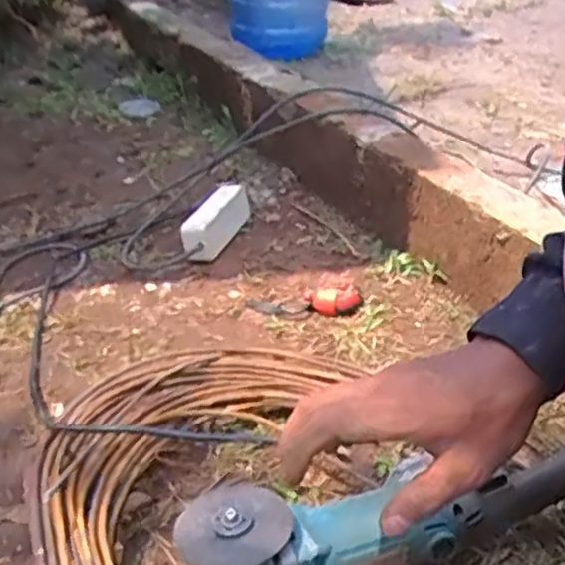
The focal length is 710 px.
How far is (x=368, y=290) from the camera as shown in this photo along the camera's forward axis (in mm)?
913

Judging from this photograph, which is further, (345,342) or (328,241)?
(328,241)

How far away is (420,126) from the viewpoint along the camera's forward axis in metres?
1.378

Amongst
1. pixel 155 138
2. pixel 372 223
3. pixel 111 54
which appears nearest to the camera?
pixel 372 223

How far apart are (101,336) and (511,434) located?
585 millimetres

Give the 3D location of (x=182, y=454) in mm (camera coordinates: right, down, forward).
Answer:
(-90, 157, 633)

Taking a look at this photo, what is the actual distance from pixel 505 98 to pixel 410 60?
1.329ft

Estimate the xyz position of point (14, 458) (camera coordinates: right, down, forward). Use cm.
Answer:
(-26.1, 17.2, 67.4)

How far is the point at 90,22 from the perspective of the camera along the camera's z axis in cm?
211.2

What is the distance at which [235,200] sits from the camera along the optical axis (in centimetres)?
108.0

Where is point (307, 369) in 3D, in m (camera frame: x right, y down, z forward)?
(0.027, 0.094, 0.763)

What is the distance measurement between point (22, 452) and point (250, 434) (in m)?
0.226

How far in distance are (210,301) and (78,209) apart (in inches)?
14.81

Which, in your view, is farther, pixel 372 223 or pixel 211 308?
pixel 372 223

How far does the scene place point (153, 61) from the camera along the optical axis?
1810mm

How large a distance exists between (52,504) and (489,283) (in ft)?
1.741

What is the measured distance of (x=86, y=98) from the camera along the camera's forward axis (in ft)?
5.724

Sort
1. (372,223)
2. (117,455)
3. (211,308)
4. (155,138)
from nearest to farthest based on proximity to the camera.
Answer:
(117,455), (211,308), (372,223), (155,138)

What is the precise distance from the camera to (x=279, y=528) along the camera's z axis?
0.484 m

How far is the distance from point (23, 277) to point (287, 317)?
38.1 centimetres

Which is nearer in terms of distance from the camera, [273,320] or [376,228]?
[273,320]

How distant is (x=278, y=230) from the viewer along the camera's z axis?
3.562 feet

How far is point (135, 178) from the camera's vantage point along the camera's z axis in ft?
4.152
